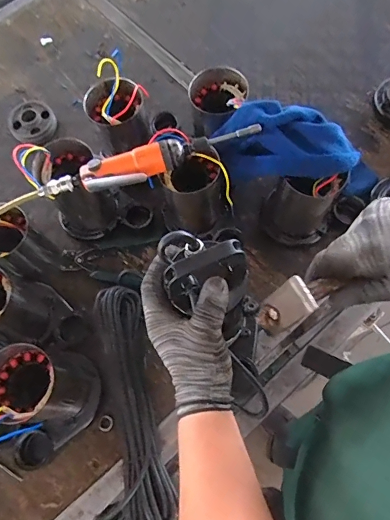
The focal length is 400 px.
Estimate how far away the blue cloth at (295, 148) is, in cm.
57.9
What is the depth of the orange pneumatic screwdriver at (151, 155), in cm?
54.9
